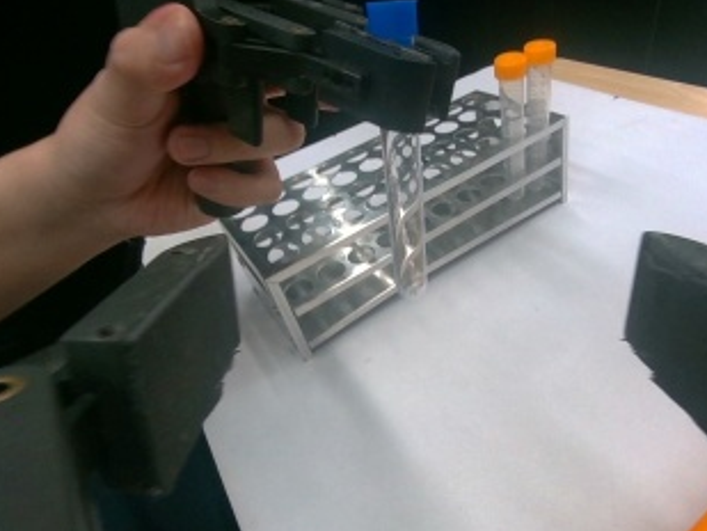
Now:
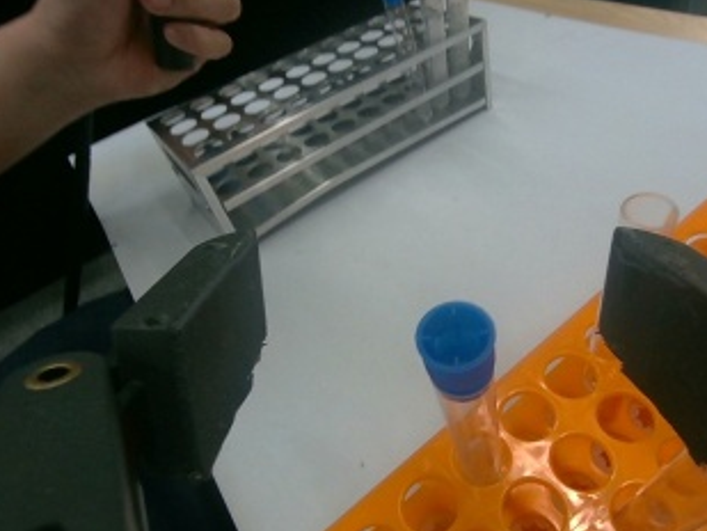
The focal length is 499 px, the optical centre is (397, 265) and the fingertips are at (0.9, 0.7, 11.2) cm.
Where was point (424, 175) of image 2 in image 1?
[496, 274]
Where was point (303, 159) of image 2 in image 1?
[376, 261]
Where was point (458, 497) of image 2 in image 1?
out of view
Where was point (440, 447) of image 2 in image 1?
out of view
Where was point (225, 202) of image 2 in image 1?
[296, 308]
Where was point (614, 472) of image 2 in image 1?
out of view
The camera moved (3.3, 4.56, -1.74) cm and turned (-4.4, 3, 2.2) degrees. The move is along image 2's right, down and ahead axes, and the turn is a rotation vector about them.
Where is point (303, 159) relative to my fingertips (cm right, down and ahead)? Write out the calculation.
Match in image 1: (376, 261)
Lens distortion: small
Corrected for the turn = (376, 261) rotated by (4.4, -3, -2.2) degrees = (349, 224)
Shift in y = 224 − 159 = 65 px
Pixels from centre = 224 − 265 = -41 px
Depth = (focal length × move down − pixels from centre × move ahead) / shift = (499 × 4.56 − (-41) × (-1.74)) / 65 = (2275.44 − 71.34) / 65 = 2204.1 / 65 = 33.9 cm
Right of the camera = (x − centre x) × depth / focal length = (303 − 397) × 33.9 / 499 = -6.4 cm
Down from the camera = (y − centre y) × depth / focal length = (159 − 265) × 33.9 / 499 = -7.2 cm
Offset = (right, down, depth) − fingertips = (-6.4, -7.2, 33.9) − (0.9, 0.7, 11.2) = (-7.3, -7.9, 22.7) cm
Between the fingers? no
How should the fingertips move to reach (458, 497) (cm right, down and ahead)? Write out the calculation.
Match in image 1: out of view, so can't triangulate
Estimated depth ≈ 15.7 cm
Right of the camera = (x − centre x) × depth / focal length = (458 − 397) × 15.7 / 499 = 1.9 cm
Down from the camera = (y − centre y) × depth / focal length = (497 − 265) × 15.7 / 499 = 7.3 cm
Offset = (right, down, depth) − fingertips = (1.9, 7.3, 15.7) − (0.9, 0.7, 11.2) = (1.0, 6.6, 4.5) cm
Between the fingers? no
